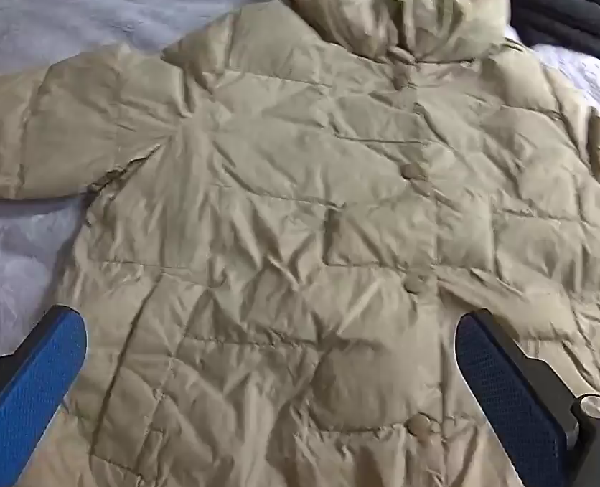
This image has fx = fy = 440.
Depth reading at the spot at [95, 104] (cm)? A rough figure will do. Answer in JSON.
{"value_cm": 40}
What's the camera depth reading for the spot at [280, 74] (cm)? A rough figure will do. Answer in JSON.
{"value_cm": 41}
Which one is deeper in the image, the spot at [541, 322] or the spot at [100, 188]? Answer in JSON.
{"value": "spot at [100, 188]"}
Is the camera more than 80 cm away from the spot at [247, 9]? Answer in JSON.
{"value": false}
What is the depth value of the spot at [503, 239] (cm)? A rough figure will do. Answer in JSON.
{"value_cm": 35}
